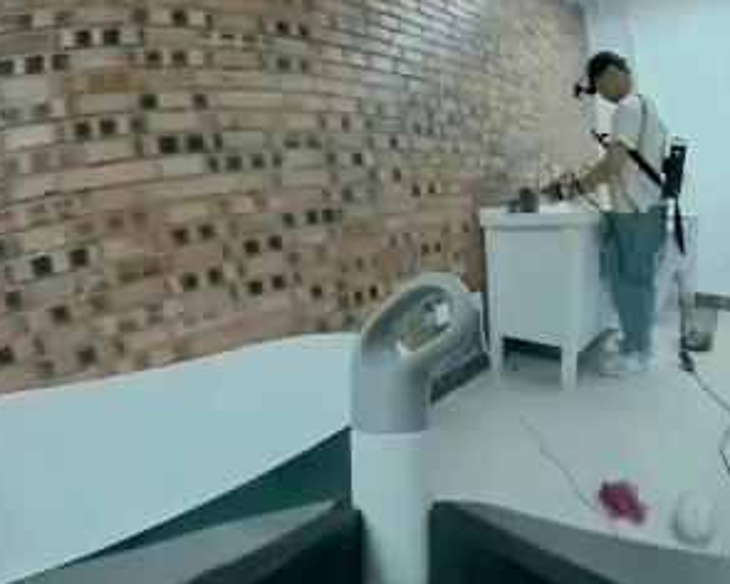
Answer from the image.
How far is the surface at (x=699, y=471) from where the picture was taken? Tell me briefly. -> The depth is 869mm.
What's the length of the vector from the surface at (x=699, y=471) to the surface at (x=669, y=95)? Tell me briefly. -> Around 2746mm.
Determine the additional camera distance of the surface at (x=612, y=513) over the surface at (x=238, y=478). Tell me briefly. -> The surface at (x=612, y=513) is farther by 368mm.
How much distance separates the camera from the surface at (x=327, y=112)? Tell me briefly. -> Roughly 1176mm.
